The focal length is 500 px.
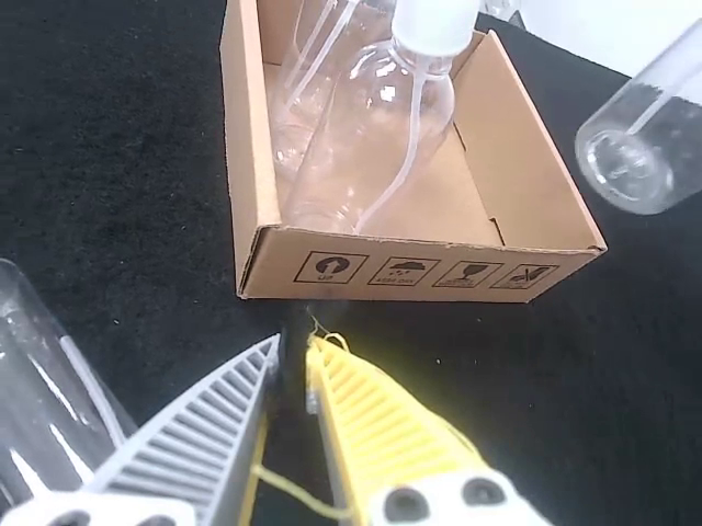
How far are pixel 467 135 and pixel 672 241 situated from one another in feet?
0.54

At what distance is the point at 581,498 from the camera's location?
21.4 centimetres

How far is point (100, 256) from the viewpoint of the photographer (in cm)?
19.4

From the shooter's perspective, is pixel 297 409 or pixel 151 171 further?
pixel 151 171

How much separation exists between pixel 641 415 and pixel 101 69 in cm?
31.7

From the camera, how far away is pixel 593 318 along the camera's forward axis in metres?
0.27

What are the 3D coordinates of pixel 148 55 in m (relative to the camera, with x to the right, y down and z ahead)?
(-0.098, -0.105, 0.259)

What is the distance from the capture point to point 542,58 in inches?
16.11

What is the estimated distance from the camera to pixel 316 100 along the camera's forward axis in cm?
26.4

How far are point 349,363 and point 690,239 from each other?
1.101 feet

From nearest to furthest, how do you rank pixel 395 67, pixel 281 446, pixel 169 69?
pixel 395 67, pixel 281 446, pixel 169 69

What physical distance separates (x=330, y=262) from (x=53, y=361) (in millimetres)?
101

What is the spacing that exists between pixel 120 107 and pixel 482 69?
20.5cm

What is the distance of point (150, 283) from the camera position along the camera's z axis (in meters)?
0.20

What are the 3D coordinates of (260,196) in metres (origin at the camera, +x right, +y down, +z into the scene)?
(-0.027, -0.021, 0.171)

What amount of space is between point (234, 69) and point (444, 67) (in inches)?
4.53

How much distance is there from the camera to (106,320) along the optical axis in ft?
0.60

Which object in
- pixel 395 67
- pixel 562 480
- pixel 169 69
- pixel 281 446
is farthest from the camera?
pixel 169 69

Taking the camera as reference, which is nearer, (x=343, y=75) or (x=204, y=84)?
(x=343, y=75)

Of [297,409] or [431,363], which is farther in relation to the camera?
[431,363]

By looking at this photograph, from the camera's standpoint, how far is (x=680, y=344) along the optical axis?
0.947 feet

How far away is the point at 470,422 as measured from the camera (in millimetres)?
214

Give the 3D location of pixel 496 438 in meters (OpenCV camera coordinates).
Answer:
(0.068, 0.078, 0.214)
